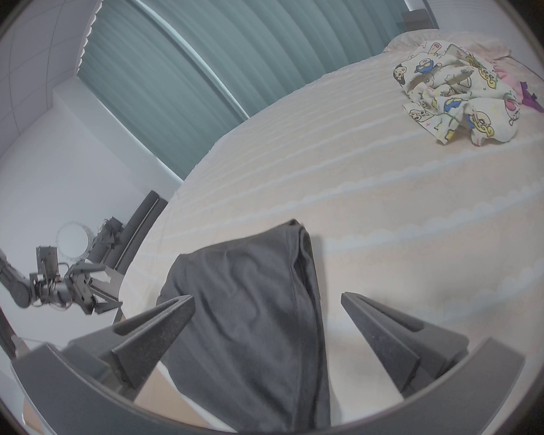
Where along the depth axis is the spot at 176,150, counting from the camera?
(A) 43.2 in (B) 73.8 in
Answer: B
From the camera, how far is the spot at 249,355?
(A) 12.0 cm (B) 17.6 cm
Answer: A
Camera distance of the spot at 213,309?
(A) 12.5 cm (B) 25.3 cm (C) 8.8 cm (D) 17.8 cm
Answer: D
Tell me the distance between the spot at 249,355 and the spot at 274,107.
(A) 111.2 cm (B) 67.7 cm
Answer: A
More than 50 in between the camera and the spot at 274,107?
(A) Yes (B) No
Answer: B
